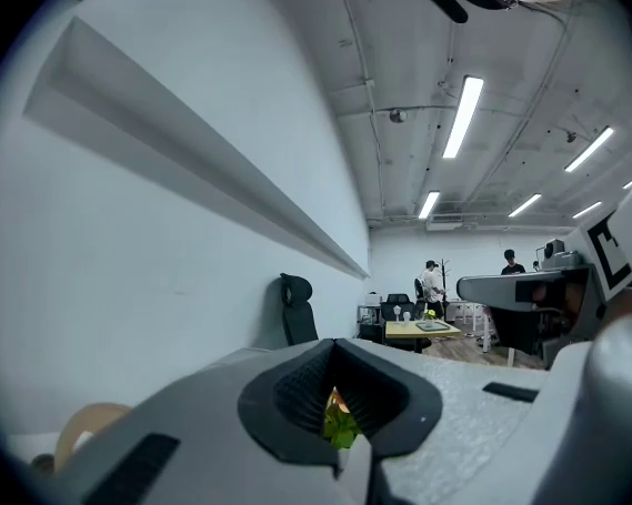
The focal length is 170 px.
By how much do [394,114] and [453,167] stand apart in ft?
7.40

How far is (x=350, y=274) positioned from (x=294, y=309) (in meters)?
2.13

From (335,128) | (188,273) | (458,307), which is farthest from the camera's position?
(458,307)

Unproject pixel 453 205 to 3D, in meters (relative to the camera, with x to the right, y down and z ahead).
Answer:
(3.856, -1.358, 3.786)

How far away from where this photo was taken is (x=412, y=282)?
177.89 inches

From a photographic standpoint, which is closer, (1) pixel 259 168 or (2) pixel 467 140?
(1) pixel 259 168

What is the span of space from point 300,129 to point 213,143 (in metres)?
0.64

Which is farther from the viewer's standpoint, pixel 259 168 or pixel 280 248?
pixel 280 248

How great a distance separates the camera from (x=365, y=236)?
4097 mm

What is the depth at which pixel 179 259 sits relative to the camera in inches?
17.16

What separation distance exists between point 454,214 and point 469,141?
7.485 ft

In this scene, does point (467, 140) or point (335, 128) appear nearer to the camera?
point (335, 128)

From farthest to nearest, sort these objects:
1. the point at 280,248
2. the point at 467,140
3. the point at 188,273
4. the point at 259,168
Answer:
the point at 467,140
the point at 280,248
the point at 259,168
the point at 188,273

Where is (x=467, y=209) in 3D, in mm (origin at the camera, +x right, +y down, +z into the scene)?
(4346, -1304, 3722)

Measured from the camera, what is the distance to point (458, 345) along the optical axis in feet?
7.38

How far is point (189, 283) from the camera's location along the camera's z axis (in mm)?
461

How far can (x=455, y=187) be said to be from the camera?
312.0 centimetres

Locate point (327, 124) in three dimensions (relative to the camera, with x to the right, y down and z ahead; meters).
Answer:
(0.086, -1.219, 1.381)

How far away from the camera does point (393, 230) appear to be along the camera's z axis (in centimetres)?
500.8

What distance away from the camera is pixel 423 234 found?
4623mm

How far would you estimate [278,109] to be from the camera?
0.65m

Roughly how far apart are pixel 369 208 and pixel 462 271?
3.49m

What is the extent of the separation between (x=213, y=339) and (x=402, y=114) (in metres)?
2.41
